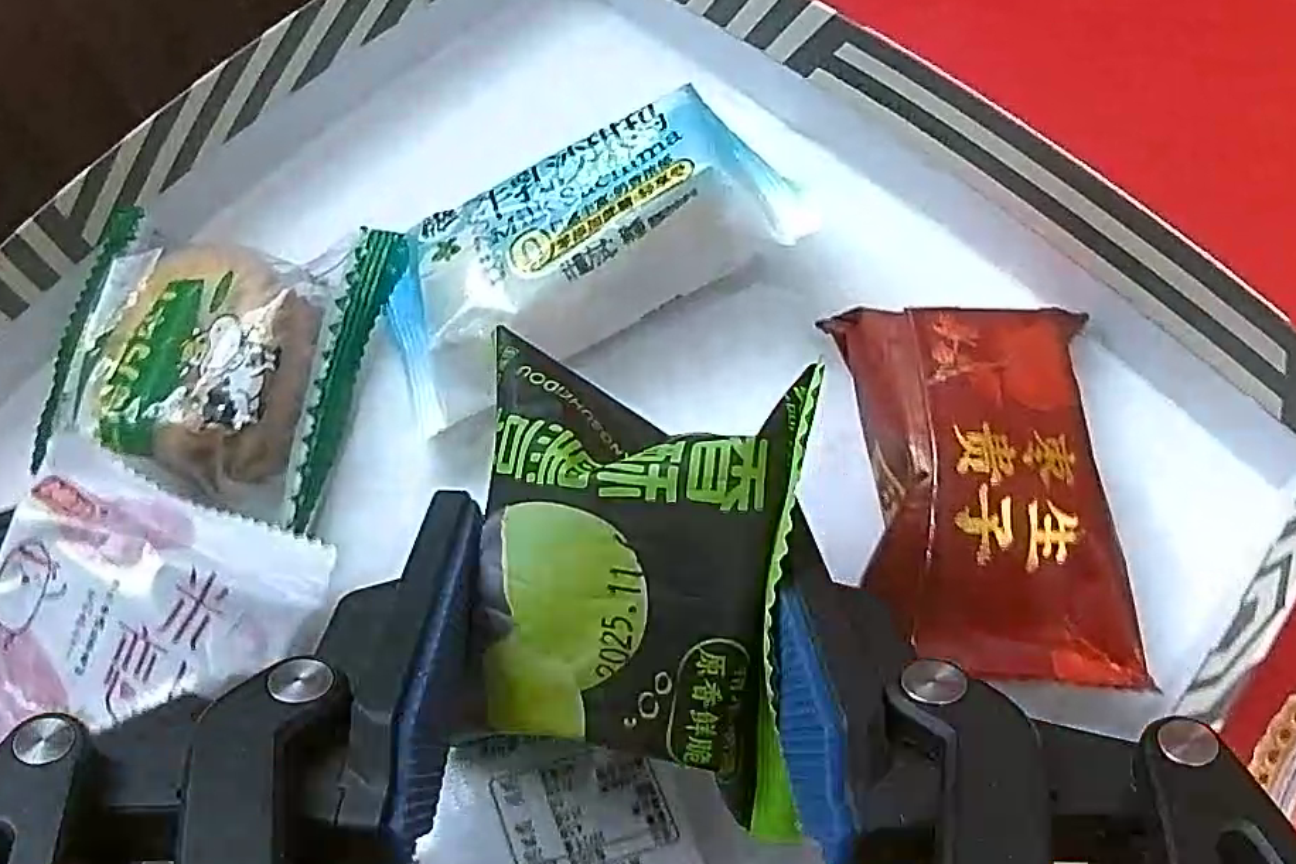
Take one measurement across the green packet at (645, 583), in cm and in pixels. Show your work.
Real size ~ 3.5 cm
Edges: (481, 576), (774, 590)
Size in the image = sqrt((774 - 481)**2 + (590 - 576)**2) = 293 px
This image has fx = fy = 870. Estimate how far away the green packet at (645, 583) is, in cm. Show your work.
Depth = focal length * real size / size in the image = 870 * 3.5 / 293 = 10.4 cm
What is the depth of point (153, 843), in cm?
6.3
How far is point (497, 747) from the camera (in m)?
0.114
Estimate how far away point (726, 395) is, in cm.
15.8
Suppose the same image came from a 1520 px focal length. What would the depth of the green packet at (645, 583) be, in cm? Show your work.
Depth = focal length * real size / size in the image = 1520 * 3.5 / 293 = 18.2 cm
